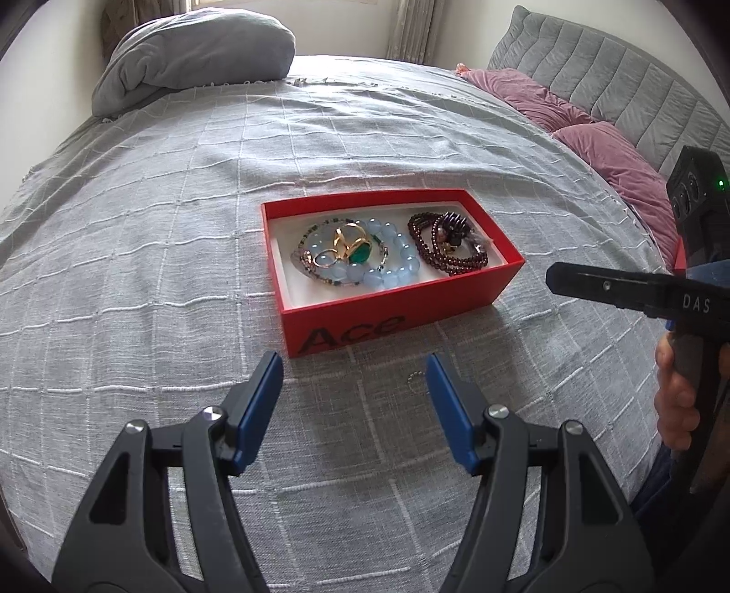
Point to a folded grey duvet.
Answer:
(196, 55)

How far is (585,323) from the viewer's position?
0.23 metres

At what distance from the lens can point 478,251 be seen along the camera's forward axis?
205 mm

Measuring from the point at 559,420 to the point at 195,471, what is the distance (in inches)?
9.58

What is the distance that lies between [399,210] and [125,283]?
25.0cm

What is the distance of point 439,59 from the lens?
178.9 cm

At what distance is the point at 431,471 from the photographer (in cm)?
14.3

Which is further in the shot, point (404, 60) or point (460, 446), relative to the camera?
point (404, 60)

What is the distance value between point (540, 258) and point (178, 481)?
396 mm

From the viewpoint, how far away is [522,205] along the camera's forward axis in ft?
1.11

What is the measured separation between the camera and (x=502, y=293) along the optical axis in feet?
0.76

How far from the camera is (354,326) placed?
169 mm

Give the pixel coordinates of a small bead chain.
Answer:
(415, 379)

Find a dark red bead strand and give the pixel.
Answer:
[449,261]

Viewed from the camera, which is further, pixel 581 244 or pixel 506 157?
pixel 506 157

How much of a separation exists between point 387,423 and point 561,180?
590mm

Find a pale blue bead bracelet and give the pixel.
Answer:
(390, 274)

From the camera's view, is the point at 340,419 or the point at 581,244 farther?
the point at 581,244

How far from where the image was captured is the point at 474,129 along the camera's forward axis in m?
0.54

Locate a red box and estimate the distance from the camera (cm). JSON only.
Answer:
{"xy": [397, 315], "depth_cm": 17.6}

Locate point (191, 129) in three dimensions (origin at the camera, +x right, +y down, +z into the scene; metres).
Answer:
(-0.285, -0.277, 0.377)

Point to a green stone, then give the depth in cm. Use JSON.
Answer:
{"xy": [358, 251], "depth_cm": 17.8}

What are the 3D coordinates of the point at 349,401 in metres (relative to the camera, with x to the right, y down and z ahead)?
(-0.002, 0.072, 0.167)
